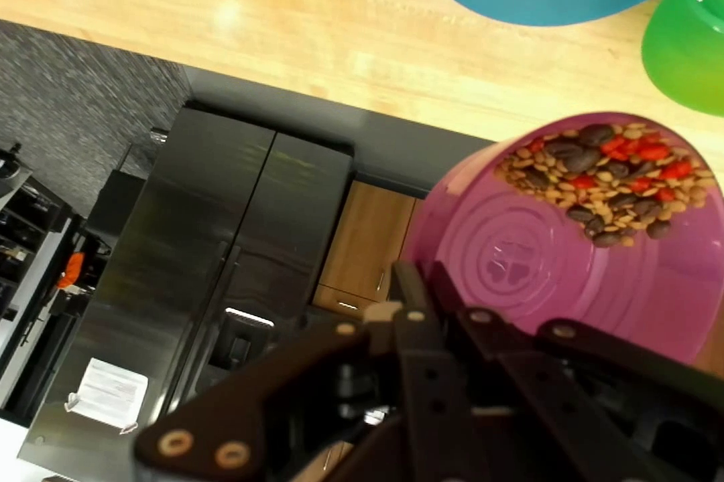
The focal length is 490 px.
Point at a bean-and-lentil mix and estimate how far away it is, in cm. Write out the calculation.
Position in the image: (604, 169)
Edges: (575, 220), (645, 124)
Size in the image = √((645 − 575)² + (220 − 124)²) = 119 px
Real size ≈ 4.3 cm
Distance from the camera = focal length × real size ÷ size in the image = 490 × 4.3 ÷ 119 = 17.7 cm
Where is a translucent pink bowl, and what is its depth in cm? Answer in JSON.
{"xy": [643, 290], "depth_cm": 19.9}
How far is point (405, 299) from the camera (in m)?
0.140
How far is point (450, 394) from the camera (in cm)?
9.0
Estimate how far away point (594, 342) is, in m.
0.115
